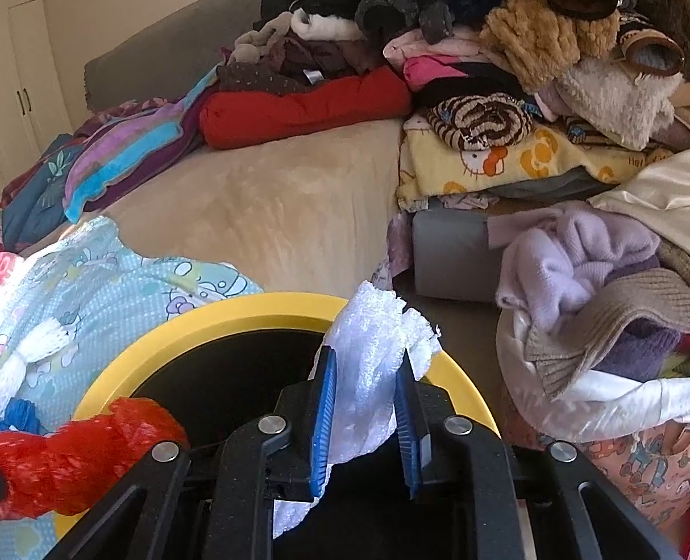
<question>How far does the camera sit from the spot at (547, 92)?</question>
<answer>About 534 mm</answer>
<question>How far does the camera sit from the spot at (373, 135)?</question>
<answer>About 698 mm</answer>
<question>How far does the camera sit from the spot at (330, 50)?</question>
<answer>About 734 mm</answer>
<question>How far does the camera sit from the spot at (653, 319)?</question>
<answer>About 266 mm</answer>
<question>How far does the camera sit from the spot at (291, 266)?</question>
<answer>About 439 mm</answer>
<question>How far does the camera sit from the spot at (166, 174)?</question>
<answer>About 737 mm</answer>
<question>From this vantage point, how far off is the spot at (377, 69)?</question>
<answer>About 701 mm</answer>
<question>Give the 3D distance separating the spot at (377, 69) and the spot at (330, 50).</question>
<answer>About 145 mm</answer>
